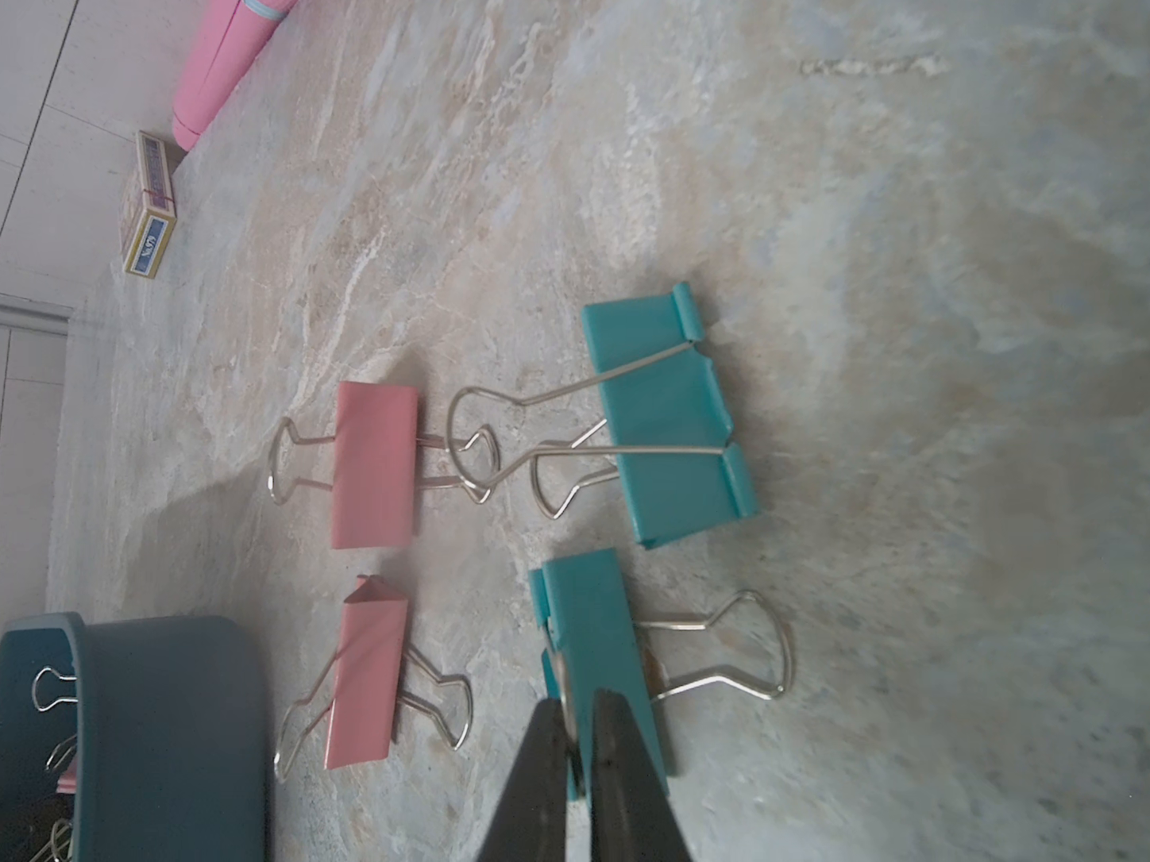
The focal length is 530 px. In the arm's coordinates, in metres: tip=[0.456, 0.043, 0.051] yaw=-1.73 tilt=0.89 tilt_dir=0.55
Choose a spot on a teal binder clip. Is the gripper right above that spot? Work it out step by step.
Teal binder clip: at (599, 636)
Going straight down, the gripper lands at: (674, 676)
Gap right in the image ≈ -0.012 m
Gap up in the image ≈ 0.009 m
Image right, in the arm's axes = (cos(yaw), sin(yaw)) = (cos(-1.73), sin(-1.73)) = (-0.159, -0.987)
Image up, in the arm's axes = (-sin(yaw), cos(yaw)) = (0.987, -0.159)
Move = gap right * image right + gap up * image up = -0.012 * (-0.159, -0.987) + 0.009 * (0.987, -0.159) = (0.011, 0.010) m
Target = tip + move = (0.456, 0.043) + (0.011, 0.010) = (0.467, 0.053) m
Distance to move = sqrt(0.011^2 + 0.010^2) = 0.015 m
Lined up (within 0.02 m)? 0.015 < 0.02, so yes
